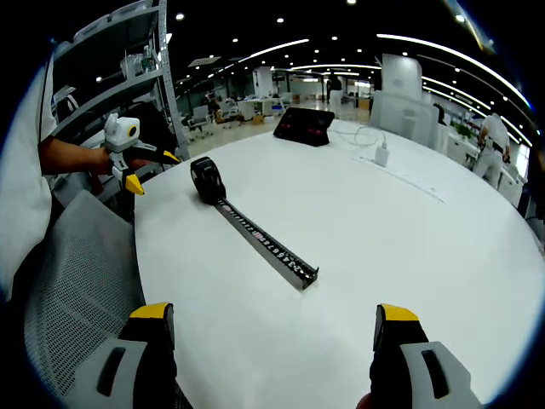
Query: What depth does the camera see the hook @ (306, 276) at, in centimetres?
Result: 19.2 cm, roughly.
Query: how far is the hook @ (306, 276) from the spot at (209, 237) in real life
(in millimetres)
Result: 167 mm or so.
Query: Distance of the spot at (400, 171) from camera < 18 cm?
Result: no
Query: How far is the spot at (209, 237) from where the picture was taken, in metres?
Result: I'd estimate 0.274 m.
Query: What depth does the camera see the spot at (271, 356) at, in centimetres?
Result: That's 13.3 cm.
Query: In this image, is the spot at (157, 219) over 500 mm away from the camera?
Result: no
